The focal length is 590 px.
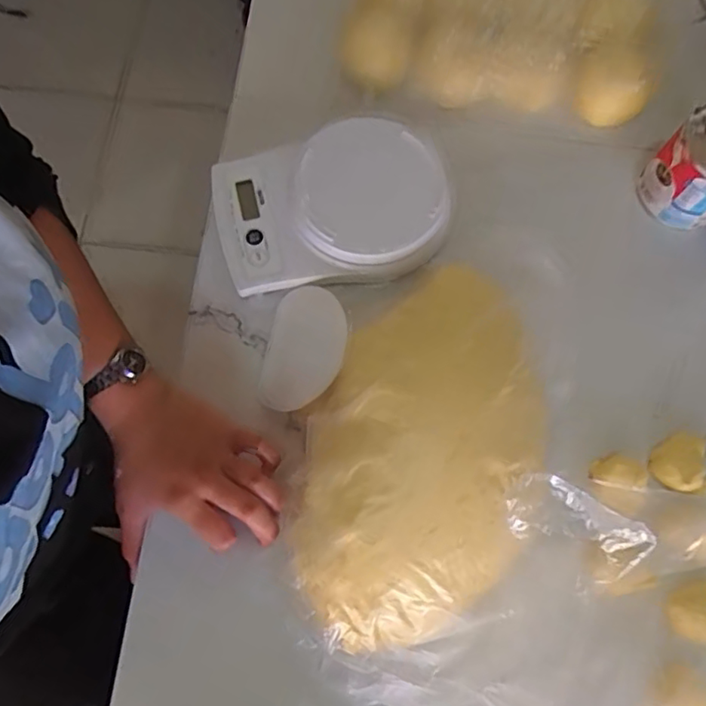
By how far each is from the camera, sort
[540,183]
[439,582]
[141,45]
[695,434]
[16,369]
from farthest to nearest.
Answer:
1. [141,45]
2. [540,183]
3. [695,434]
4. [439,582]
5. [16,369]

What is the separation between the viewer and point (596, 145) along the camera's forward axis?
52.7 cm

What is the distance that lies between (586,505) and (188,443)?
0.905 feet

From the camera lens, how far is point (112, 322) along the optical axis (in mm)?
424

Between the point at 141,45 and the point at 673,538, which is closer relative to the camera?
the point at 673,538

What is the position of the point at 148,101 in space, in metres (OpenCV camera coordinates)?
(-0.559, -0.686, 1.602)

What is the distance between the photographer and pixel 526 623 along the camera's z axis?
1.270ft

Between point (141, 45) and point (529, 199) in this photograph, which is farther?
point (141, 45)

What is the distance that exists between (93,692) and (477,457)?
44.2cm

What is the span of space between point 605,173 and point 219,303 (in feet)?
1.157

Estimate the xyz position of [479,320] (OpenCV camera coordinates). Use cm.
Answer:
(9.2, -2.3, 42.8)

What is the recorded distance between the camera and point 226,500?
404mm

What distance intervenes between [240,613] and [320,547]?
0.130 m

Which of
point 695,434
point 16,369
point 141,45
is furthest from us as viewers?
point 141,45

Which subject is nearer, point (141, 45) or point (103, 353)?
point (103, 353)

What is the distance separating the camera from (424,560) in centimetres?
38.2

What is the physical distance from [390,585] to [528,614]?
3.72 inches

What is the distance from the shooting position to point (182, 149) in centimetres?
159.5

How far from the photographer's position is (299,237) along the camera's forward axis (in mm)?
476

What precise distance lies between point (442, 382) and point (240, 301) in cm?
18.3

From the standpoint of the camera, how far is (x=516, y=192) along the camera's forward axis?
499mm

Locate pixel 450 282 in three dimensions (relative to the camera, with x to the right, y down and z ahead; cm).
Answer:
(7.2, -5.2, 43.5)

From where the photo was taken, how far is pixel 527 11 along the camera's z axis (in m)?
0.497
